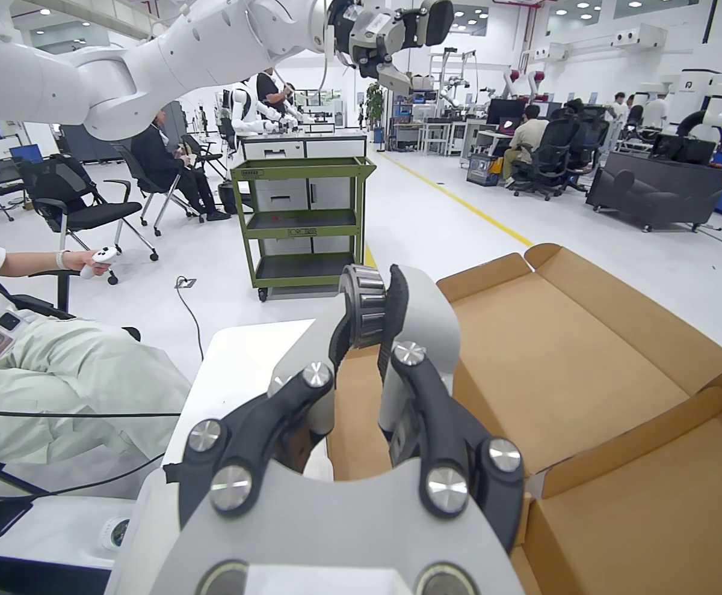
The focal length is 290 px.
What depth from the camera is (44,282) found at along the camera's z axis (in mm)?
1750

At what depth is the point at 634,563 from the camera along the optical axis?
8.10 inches

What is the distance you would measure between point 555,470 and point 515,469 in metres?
0.267

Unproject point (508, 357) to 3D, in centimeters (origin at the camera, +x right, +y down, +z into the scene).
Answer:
(21.2, 8.6, 41.4)

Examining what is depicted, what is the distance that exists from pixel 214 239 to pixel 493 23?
675.6 cm

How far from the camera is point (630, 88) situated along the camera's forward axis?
4.143 metres

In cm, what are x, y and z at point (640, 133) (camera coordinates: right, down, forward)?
(315.3, -184.8, 295.5)

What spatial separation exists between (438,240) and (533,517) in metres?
2.152

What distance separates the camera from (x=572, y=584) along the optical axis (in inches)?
8.84

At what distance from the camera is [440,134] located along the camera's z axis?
16.564ft

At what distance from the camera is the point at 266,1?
35.2 centimetres

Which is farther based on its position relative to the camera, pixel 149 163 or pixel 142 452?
pixel 149 163

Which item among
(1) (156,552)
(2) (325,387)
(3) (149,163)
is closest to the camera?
(2) (325,387)

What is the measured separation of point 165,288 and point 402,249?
1.602 meters

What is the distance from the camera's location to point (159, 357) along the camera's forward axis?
2.146ft

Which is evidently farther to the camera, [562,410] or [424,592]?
[562,410]

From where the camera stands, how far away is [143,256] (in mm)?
2086

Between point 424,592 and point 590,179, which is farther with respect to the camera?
point 590,179

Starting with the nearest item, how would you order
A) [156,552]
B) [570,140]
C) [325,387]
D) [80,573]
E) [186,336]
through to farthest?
[325,387] < [156,552] < [80,573] < [186,336] < [570,140]

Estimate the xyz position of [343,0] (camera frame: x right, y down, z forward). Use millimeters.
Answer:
(-23, -390, 343)

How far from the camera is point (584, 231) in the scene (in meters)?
2.600

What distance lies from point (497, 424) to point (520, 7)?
26.029 feet

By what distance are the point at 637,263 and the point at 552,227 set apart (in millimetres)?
735
